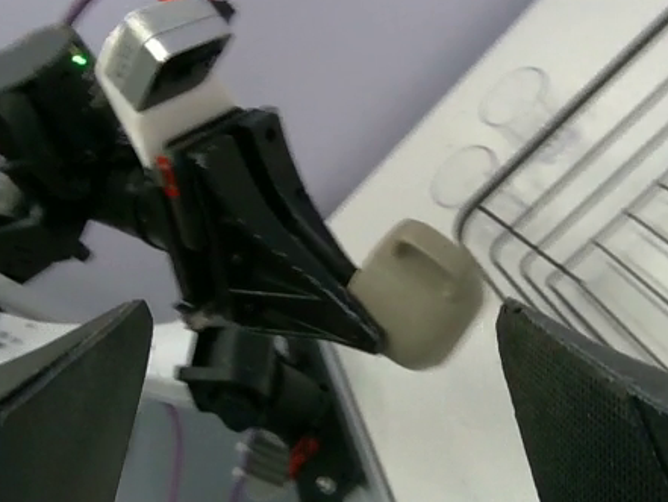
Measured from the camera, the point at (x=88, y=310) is eighty-one centimetres away.
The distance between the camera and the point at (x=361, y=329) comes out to twenty-eight centimetres.
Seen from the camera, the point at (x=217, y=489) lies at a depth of sixty-five centimetres.
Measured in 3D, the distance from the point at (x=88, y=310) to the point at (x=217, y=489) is thirty-two centimetres.
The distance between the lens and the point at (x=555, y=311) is forty-six centimetres.
